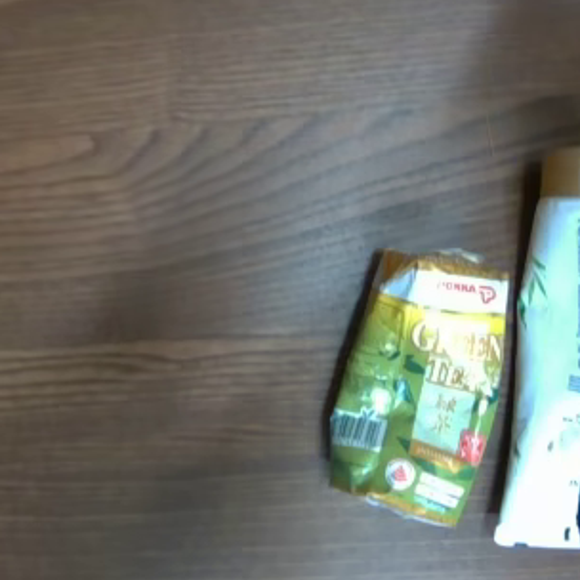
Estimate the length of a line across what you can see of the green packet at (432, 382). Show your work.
Actual size ≈ 7.4 cm
Opposite edges: (349, 357), (495, 402)
Apparent size = sqrt((495 - 349)^2 + (402 - 357)^2) = 153 px
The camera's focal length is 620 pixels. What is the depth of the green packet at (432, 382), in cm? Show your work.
Distance = focal length * actual size / apparent size = 620 * 7.4 / 153 = 30.0 cm
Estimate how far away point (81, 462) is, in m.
0.36
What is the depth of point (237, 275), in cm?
35.7
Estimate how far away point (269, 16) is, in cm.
36.4
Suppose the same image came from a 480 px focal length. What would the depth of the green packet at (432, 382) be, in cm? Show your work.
Distance = focal length * actual size / apparent size = 480 * 7.4 / 153 = 23.2 cm
